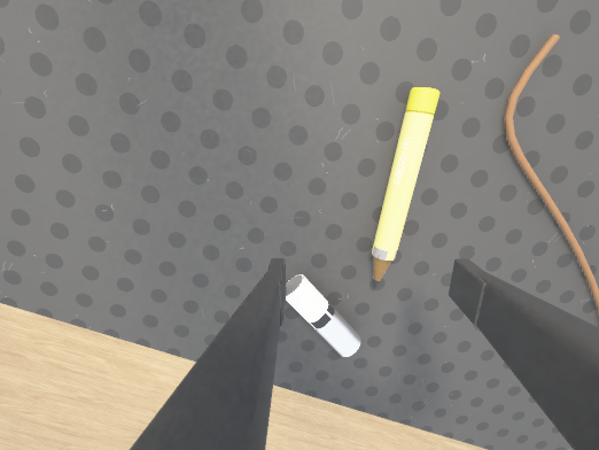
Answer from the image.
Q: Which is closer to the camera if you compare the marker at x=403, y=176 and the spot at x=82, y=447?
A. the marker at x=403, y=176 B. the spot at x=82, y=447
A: A. the marker at x=403, y=176
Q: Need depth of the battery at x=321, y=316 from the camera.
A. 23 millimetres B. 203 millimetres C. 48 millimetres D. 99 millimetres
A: B. 203 millimetres
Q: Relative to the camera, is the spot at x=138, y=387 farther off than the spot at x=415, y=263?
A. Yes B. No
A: A. Yes
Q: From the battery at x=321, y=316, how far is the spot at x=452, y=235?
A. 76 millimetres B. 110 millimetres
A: B. 110 millimetres
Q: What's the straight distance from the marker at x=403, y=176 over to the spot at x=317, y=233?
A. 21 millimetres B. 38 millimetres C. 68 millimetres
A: C. 68 millimetres
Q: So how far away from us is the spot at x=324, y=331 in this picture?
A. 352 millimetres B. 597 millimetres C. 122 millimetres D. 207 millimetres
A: D. 207 millimetres
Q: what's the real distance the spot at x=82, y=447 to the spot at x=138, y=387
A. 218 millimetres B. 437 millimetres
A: B. 437 millimetres
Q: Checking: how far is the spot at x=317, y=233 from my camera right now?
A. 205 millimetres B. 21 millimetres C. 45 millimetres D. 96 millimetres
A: A. 205 millimetres
